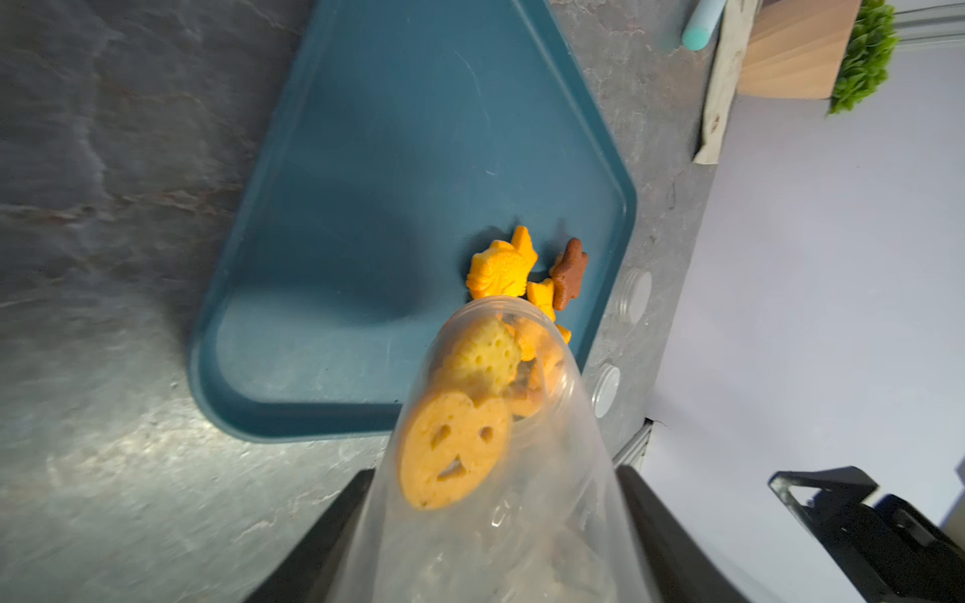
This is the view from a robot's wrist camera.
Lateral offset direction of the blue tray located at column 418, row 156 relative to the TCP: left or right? left
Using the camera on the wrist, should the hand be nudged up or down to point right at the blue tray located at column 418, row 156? up
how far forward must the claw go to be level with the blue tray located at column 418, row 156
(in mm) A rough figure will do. 100
